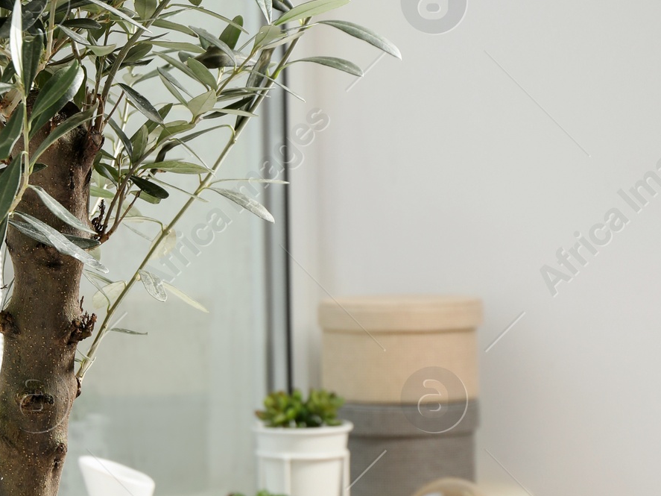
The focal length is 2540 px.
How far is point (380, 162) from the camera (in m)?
2.685
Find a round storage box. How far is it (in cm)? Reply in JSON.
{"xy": [403, 350], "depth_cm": 244.7}
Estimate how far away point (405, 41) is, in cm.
265.4
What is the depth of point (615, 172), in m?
2.550
